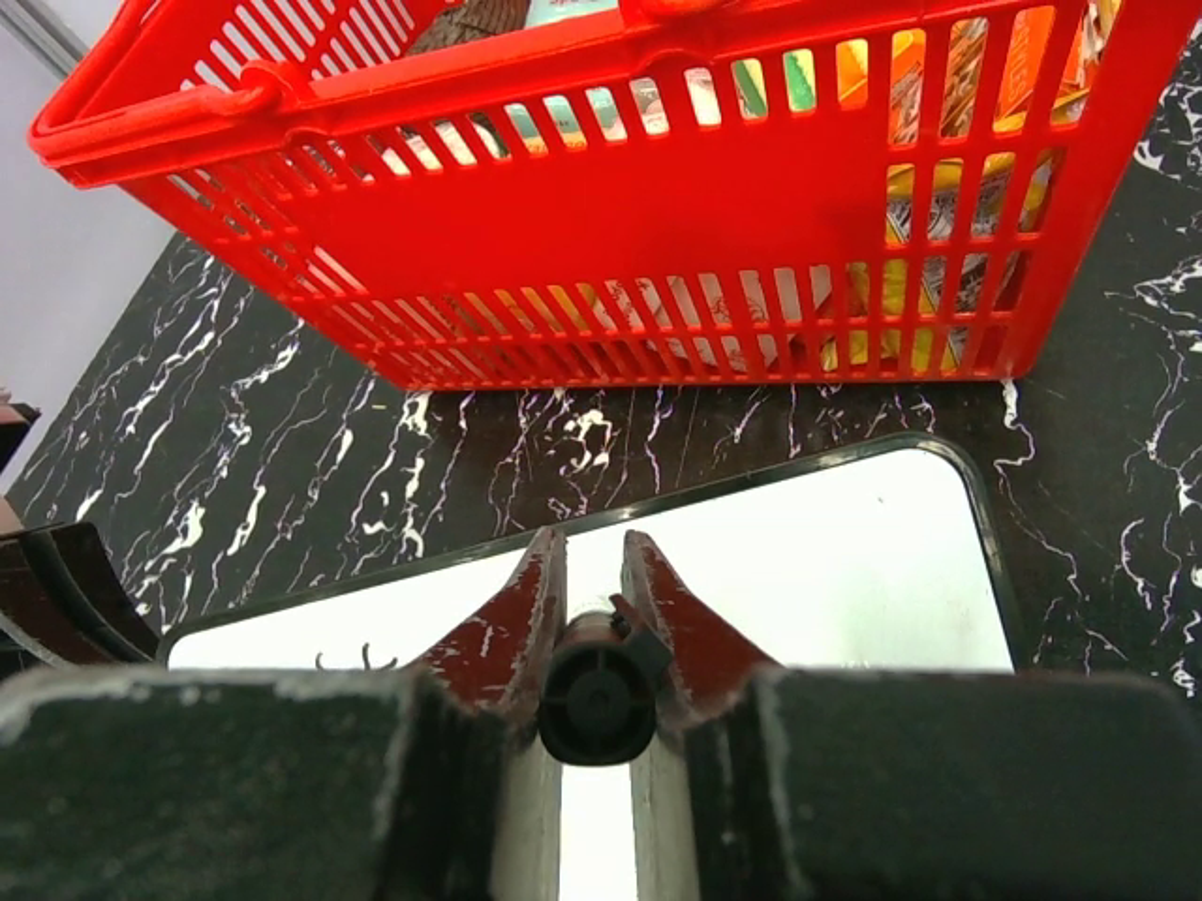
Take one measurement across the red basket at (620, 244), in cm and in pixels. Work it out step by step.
True size ~ 39.8 cm
Opposite edges: (132, 195), (1112, 195)
Size in the image = 1112 - 132 = 980 px
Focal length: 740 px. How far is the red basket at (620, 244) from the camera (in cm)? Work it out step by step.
Depth = focal length * true size / size in the image = 740 * 39.8 / 980 = 30.1 cm
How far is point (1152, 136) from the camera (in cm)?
40.6
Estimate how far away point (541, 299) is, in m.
0.36
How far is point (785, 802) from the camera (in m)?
0.03
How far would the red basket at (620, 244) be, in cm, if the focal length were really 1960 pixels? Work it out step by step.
Depth = focal length * true size / size in the image = 1960 * 39.8 / 980 = 79.6 cm
